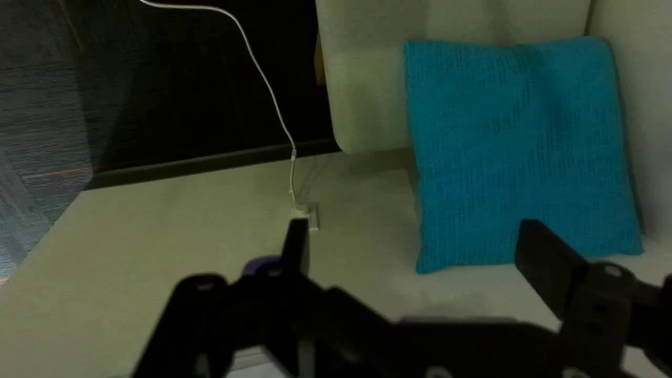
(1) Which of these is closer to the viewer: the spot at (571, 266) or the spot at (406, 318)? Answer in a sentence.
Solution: The spot at (571, 266) is nearer.
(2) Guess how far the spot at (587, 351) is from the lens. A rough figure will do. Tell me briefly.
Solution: 3 inches or so.
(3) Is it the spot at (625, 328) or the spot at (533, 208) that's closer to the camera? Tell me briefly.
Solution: The spot at (625, 328), I think.
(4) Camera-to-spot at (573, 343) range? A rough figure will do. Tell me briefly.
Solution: Roughly 3 inches.
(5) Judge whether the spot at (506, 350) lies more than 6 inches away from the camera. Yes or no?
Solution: No.
